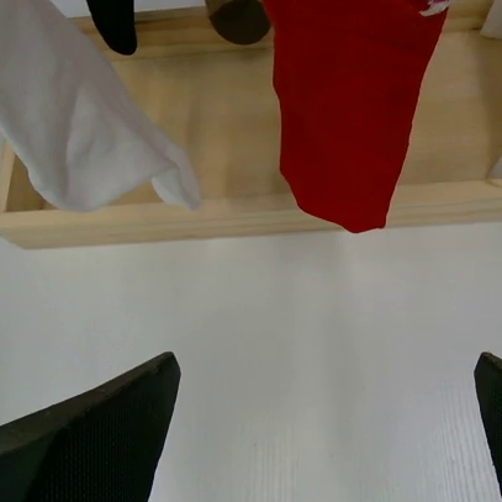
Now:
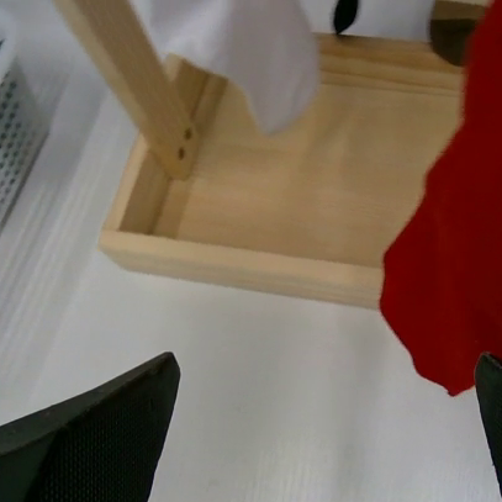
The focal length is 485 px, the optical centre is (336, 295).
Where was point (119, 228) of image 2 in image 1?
[6, 210]
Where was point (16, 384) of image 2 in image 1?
out of view
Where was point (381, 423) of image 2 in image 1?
[260, 325]
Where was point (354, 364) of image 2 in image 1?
[231, 283]
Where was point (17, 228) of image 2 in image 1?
out of view
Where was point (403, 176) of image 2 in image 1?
[250, 122]
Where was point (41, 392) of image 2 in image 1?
out of view
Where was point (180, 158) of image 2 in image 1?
hidden
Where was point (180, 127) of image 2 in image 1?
hidden
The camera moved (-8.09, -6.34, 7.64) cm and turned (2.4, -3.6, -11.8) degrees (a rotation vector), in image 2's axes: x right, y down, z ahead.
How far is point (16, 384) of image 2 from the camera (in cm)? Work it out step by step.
Same point in image 1: out of view, so can't triangulate
Depth by eye ~ 39.6 cm
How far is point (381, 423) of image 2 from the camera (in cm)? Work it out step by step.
Same point in image 1: (260, 325)
Lens distortion: small
Corrected for the turn = (260, 325) rotated by (-2.4, 3.6, 11.8) degrees = (284, 332)
Shift in x = 284 - 381 = -97 px
Pixels from centre = 284 - 336 = -52 px
Depth = (focal length * move right - pixels from centre * move ahead) / shift = (485 * (-8.09) - (-52) * 7.64) / (-97) = (-3923.65 - (-397.28)) / (-97) = -3526.37 / (-97) = 36.4 cm
